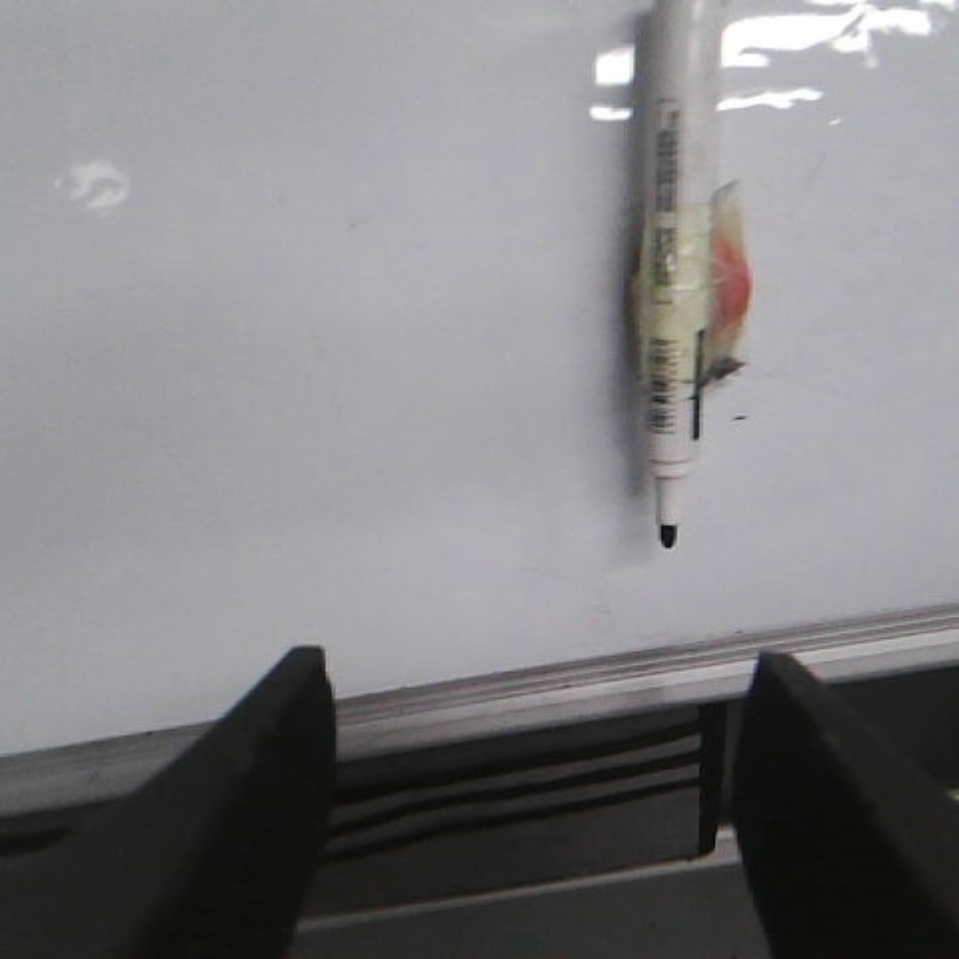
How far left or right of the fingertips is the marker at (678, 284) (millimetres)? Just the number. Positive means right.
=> +34
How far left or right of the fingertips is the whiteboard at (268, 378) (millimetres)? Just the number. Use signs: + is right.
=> -67
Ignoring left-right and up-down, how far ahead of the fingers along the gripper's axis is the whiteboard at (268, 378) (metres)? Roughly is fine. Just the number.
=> 0.15
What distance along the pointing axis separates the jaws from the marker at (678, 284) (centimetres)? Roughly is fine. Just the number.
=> 13
